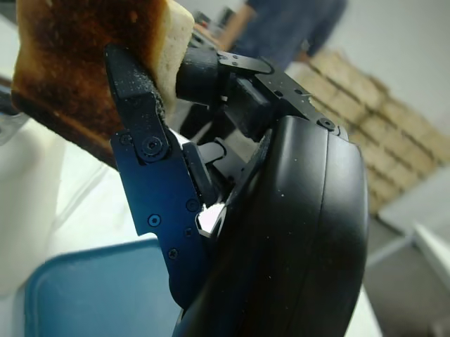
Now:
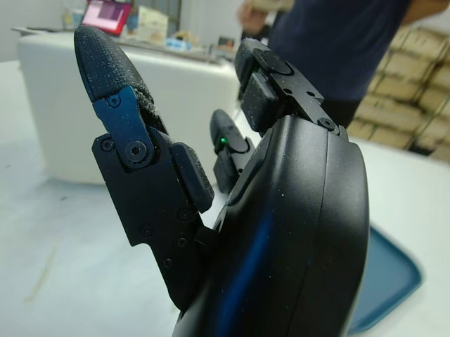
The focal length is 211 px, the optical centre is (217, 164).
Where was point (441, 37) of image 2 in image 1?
[380, 90]
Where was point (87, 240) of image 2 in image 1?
out of view
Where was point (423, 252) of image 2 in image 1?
out of view
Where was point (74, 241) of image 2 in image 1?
out of view
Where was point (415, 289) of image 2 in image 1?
out of view
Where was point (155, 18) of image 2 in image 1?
out of view
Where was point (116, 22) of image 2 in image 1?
out of view
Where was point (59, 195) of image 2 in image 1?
out of view
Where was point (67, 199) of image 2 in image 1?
out of view
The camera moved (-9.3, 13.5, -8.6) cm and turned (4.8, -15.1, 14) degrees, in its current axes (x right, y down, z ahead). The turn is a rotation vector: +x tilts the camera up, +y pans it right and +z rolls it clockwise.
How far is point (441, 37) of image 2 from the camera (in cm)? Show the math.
In image 1: (380, 90)
Lens distortion: too large to triangulate
Depth ~ 217.4 cm
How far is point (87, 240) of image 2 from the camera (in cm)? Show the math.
In image 1: out of view, so can't triangulate
Depth ~ 23.1 cm
